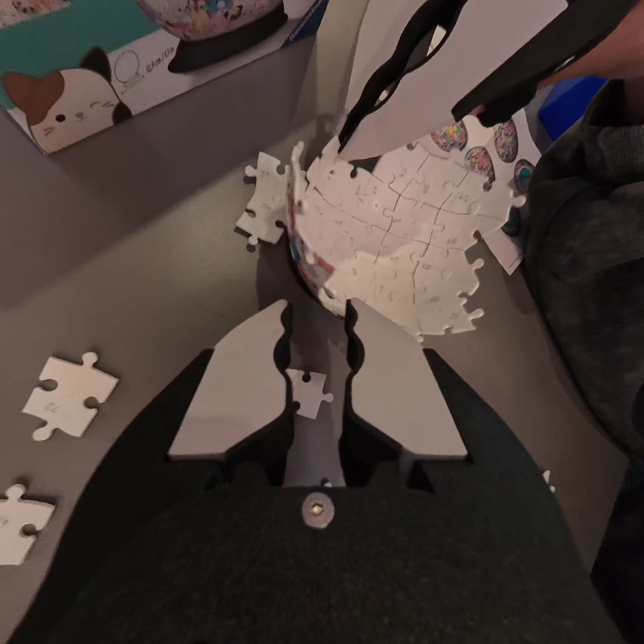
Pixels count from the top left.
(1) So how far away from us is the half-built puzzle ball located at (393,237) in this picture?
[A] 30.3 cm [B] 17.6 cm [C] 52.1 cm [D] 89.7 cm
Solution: B
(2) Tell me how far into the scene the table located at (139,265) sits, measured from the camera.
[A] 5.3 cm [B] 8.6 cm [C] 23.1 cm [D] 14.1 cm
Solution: D
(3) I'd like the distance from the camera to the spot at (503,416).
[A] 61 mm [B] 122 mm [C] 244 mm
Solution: C
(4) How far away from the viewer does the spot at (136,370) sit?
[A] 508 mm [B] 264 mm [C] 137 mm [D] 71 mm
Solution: C
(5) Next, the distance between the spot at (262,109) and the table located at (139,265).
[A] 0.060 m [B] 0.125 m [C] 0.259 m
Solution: B
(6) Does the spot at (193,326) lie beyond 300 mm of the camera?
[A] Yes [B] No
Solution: B
